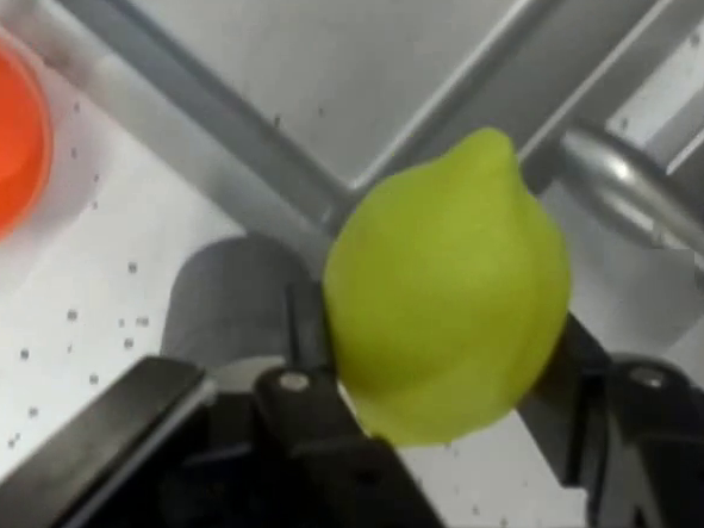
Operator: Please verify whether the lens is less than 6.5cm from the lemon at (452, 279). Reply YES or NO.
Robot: NO.
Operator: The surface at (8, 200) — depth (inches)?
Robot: 8.9in.
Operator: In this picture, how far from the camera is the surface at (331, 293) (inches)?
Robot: 6.1in.
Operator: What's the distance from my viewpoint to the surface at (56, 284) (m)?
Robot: 0.256m.
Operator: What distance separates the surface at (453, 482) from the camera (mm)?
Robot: 289mm.
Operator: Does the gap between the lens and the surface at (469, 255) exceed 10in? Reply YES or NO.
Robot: NO.
